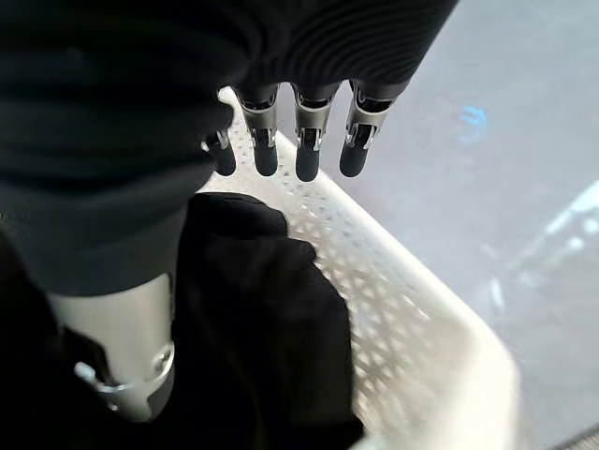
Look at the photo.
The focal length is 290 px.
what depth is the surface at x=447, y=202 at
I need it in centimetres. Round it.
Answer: 48 centimetres
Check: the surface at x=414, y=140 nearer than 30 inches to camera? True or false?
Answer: true
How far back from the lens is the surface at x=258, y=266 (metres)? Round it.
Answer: 0.17 metres
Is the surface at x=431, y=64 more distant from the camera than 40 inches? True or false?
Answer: false
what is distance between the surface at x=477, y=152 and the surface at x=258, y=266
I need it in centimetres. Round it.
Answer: 45 centimetres
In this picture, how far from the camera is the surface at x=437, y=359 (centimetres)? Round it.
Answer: 21 centimetres
